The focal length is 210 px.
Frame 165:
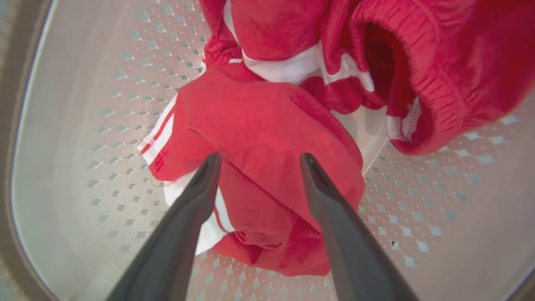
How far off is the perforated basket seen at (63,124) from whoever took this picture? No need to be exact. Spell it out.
Twelve centimetres
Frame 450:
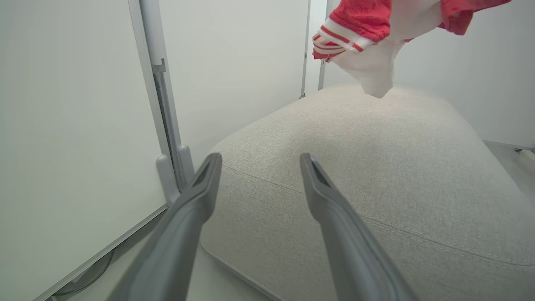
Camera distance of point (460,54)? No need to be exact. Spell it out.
Ninety centimetres
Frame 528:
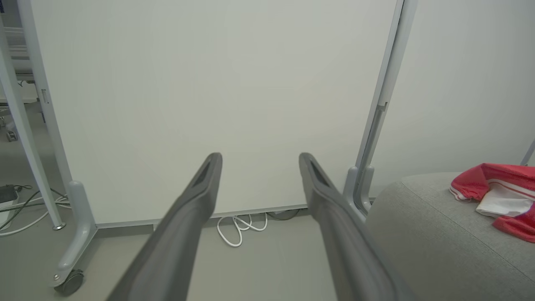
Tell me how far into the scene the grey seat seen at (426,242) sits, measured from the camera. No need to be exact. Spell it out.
Forty-three centimetres
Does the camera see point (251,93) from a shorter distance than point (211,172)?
No
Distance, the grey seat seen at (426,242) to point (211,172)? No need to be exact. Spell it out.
Fifty-three centimetres
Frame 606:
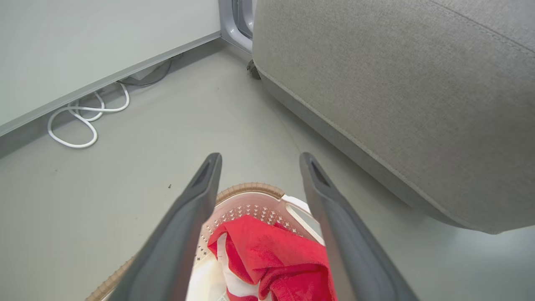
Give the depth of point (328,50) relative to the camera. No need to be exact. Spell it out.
Thirty-one centimetres
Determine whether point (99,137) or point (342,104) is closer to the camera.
Point (342,104)
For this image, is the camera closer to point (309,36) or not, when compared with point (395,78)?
No
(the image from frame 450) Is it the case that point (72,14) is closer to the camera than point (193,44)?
Yes
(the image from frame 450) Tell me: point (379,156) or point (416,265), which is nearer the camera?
Point (416,265)
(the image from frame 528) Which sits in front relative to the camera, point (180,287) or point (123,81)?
Point (180,287)
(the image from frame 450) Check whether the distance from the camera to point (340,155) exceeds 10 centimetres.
Yes
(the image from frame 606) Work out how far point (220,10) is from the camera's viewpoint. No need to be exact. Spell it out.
Fifty-eight centimetres
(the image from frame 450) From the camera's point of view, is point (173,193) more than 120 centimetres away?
No
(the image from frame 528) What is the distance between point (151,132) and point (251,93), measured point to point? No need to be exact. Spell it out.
Thirty-one centimetres
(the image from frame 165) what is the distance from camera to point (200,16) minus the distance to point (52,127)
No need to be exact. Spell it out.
Six centimetres
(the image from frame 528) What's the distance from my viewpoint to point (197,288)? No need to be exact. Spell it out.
Fifty-six centimetres
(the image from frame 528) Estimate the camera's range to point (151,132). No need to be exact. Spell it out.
Fifty-eight centimetres
